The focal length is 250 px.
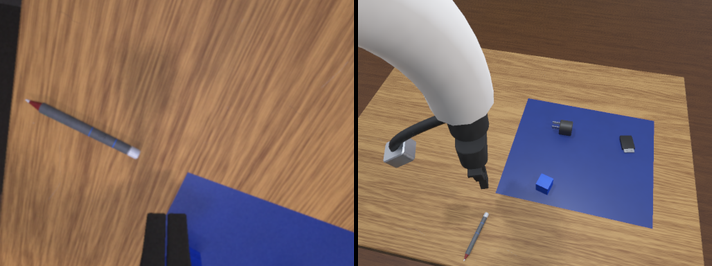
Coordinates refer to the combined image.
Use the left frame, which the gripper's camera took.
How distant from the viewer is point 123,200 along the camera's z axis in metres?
0.227

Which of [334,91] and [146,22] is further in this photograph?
[334,91]

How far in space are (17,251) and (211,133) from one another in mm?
232

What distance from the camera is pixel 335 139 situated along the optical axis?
0.211 m

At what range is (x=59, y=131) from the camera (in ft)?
0.664

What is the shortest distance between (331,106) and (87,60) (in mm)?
188

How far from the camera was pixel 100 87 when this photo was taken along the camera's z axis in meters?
0.191

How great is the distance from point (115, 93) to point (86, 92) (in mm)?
22

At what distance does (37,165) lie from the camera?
0.212 m

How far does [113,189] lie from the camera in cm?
22.3

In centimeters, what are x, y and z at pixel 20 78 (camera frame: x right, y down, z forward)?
(-11.6, -3.9, 18.8)

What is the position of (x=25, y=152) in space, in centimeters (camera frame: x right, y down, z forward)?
(-12.8, 1.7, 20.8)

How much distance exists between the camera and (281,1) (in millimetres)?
176

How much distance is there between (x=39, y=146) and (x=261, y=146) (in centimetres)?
18.5

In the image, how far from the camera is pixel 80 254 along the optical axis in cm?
25.0
